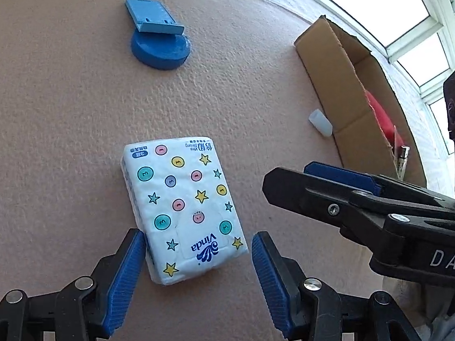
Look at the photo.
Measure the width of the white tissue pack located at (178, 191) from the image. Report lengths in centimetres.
5.3cm
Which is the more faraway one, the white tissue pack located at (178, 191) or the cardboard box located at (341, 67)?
the cardboard box
